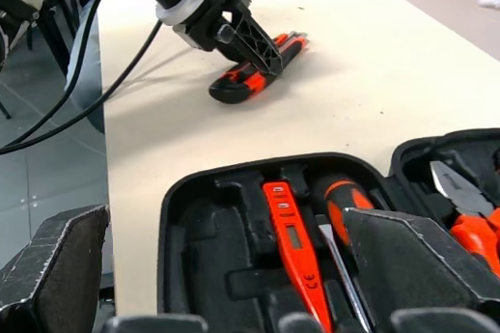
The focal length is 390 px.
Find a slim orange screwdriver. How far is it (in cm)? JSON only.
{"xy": [292, 258], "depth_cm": 21.2}
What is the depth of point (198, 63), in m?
0.41
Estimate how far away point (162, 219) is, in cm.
22.9
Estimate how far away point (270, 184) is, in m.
0.25
